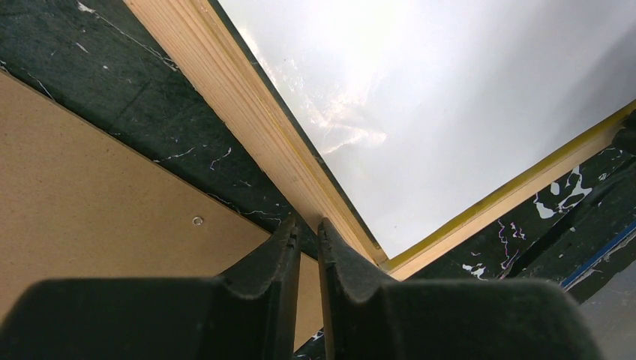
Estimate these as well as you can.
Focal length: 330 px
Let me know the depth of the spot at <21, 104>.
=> Approx. 0.11 m.
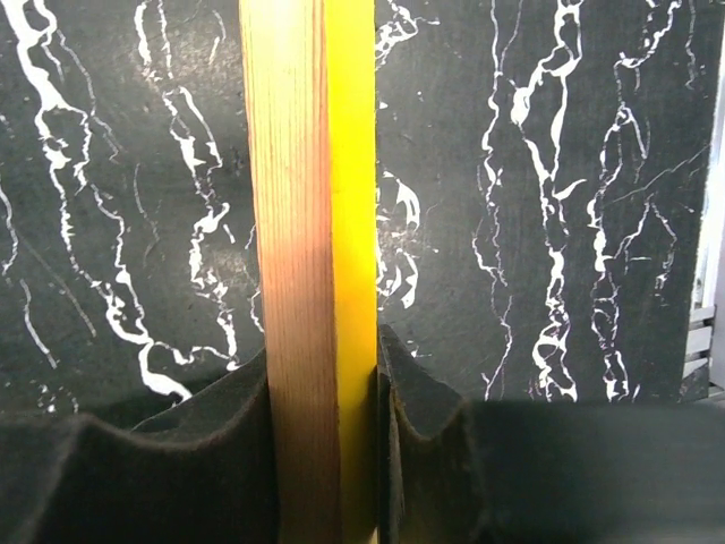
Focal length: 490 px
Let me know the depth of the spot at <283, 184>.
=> Approx. 0.09 m.
